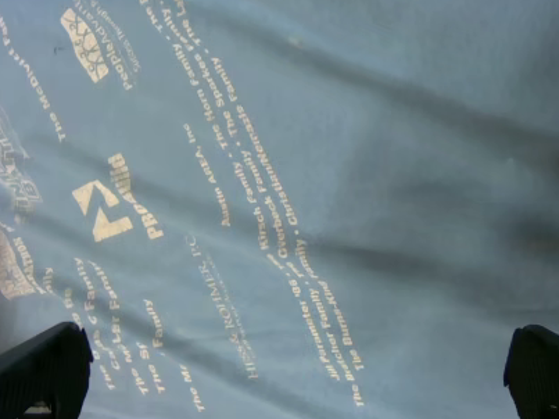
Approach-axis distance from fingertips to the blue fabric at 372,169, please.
98 mm
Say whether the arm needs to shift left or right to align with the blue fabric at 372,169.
right
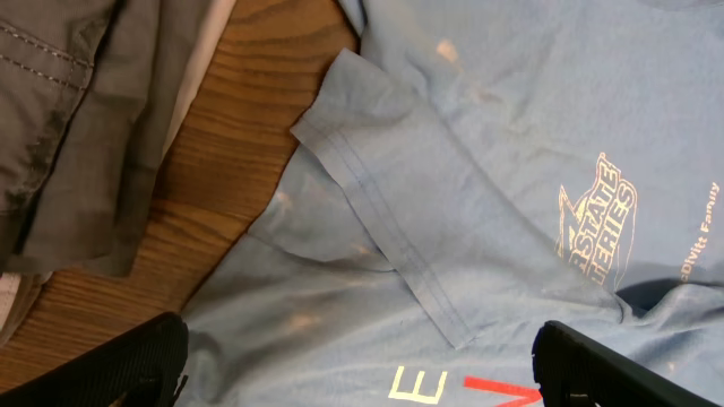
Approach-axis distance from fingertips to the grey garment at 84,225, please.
43 mm
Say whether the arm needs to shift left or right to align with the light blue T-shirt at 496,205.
right
